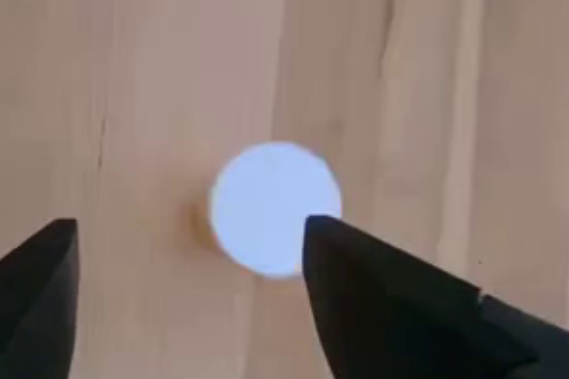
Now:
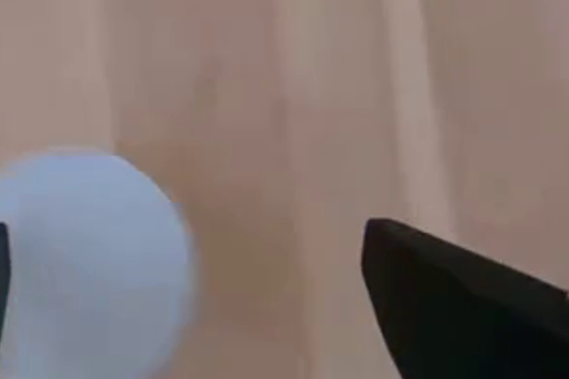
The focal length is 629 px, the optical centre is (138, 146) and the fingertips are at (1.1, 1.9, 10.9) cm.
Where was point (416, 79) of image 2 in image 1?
[461, 171]
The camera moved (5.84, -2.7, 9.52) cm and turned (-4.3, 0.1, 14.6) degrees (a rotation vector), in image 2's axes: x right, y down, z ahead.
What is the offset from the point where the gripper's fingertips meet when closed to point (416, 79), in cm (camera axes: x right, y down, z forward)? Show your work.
In image 1: (461, 171)
Lens distortion: small
Without the rotation = (461, 171) rotated by (4.3, -0.1, -14.6) degrees = (451, 42)
Disparity in y = 42 - 79 = -37 px
Pixels from centre = 42 - 146 = -104 px
Depth = (focal length × move down - pixels from centre × move ahead) / disparity = (629 × (-2.7) - (-104) × 9.52) / (-37) = (-1698.3 - (-990.08)) / (-37) = -708.22 / (-37) = 19.1 cm
Right of the camera = (x - centre x) × depth / focal length = (416 - 138) × 19.1 / 629 = 8.4 cm
Down from the camera = (y - centre y) × depth / focal length = (79 - 146) × 19.1 / 629 = -2.0 cm
Offset = (right, down, depth) - fingertips = (8.4, -2.0, 19.1) - (1.1, 1.9, 10.9) = (7.3, -3.9, 8.2) cm
Between the fingers? no
